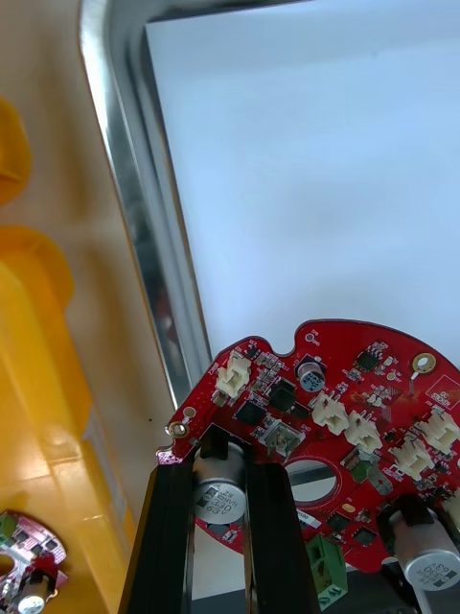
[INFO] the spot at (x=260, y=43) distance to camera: 16.5 cm.
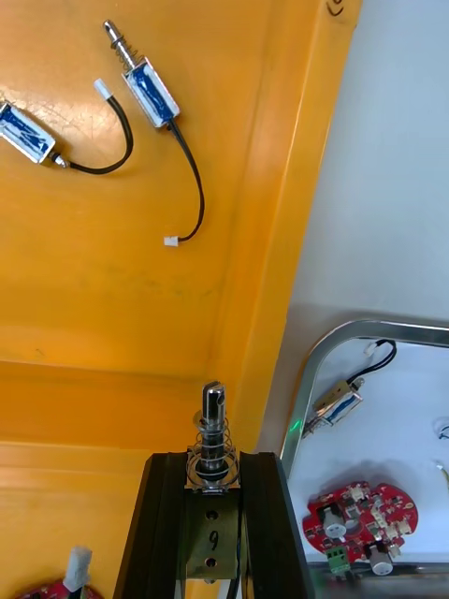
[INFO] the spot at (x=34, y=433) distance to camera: 18.1 cm.
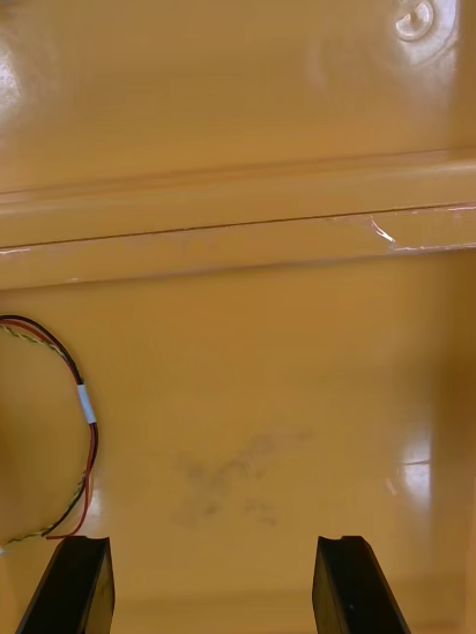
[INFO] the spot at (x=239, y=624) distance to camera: 30.4 cm.
